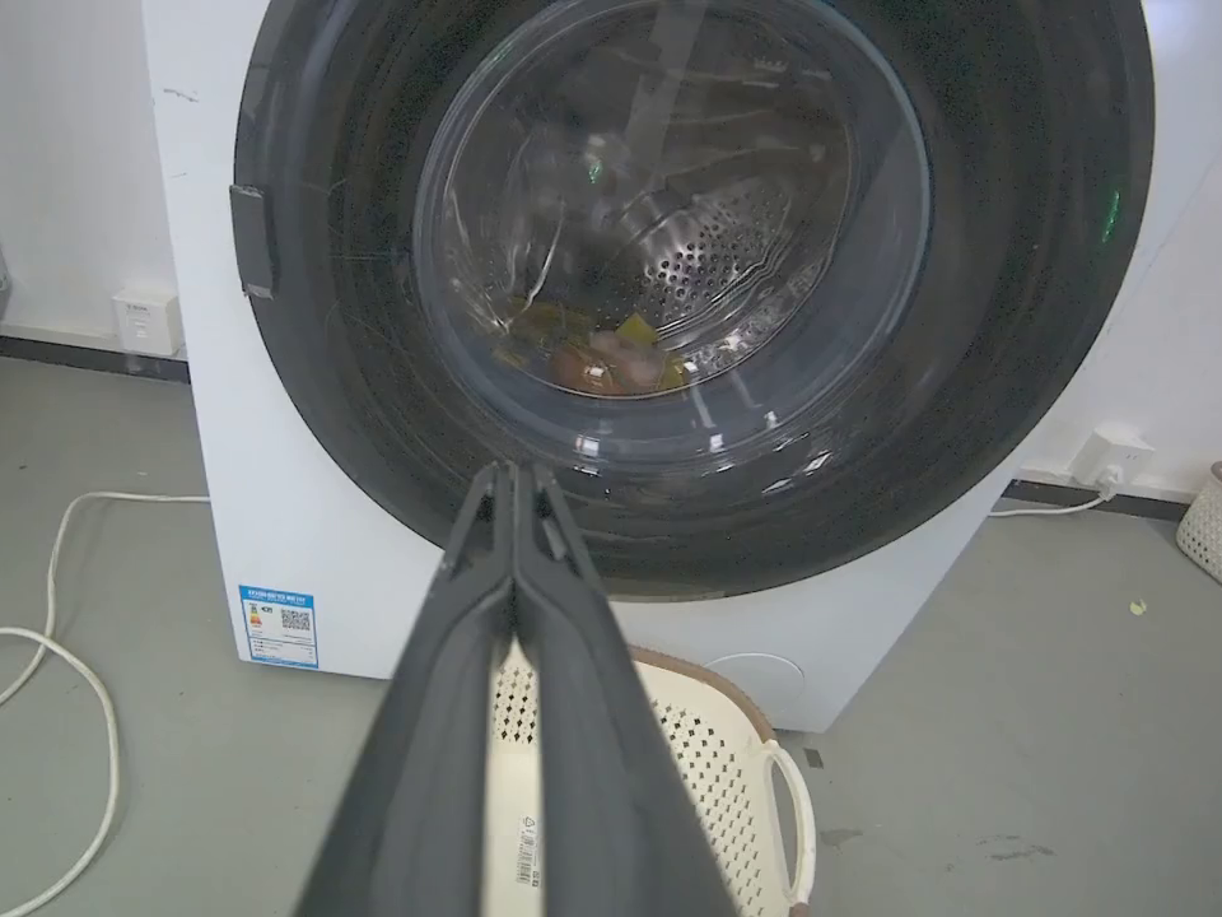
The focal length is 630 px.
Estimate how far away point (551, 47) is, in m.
0.338
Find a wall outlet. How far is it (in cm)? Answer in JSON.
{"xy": [1113, 450], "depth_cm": 103.0}
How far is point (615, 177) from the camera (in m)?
0.397
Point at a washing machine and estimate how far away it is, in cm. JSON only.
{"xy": [688, 250], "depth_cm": 42.0}
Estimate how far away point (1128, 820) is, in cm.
62.8
